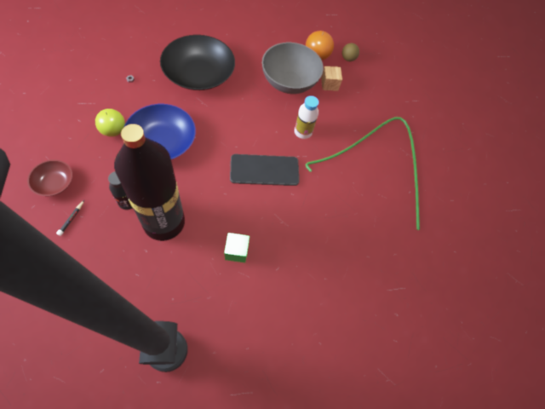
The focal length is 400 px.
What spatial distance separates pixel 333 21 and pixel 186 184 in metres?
0.68

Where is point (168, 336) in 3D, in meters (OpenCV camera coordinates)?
(-0.159, 0.202, 0.605)

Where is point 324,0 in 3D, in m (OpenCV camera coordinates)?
(0.160, -0.623, 1.210)

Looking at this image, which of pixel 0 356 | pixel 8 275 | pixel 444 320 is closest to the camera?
pixel 8 275

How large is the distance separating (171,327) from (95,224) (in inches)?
12.75

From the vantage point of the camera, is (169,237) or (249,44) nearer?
(169,237)

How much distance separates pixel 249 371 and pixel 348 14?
103.3cm

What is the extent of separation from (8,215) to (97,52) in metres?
0.96

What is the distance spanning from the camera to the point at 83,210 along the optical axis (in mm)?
833

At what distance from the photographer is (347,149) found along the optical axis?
964 mm

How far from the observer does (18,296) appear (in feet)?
0.84

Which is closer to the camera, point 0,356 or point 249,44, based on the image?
point 0,356

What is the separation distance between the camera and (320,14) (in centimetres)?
117.9

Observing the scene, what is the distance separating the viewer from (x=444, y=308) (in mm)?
816

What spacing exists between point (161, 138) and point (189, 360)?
494 millimetres

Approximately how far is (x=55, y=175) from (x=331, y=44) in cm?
74.6

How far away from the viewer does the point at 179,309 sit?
0.76 m

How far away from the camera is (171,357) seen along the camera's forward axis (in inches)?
23.98

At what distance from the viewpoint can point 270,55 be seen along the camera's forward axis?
1028mm

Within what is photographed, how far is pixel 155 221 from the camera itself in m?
0.73

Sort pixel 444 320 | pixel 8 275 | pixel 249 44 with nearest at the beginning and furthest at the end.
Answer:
pixel 8 275
pixel 444 320
pixel 249 44

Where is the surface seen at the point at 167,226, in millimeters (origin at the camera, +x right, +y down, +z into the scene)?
(-203, 42, 763)
